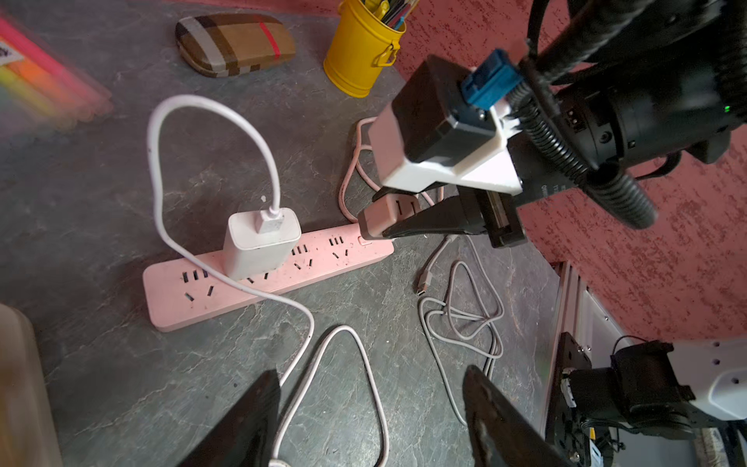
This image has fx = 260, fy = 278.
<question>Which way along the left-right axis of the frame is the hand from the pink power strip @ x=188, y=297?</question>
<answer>right</answer>
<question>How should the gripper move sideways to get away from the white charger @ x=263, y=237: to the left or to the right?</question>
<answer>right</answer>
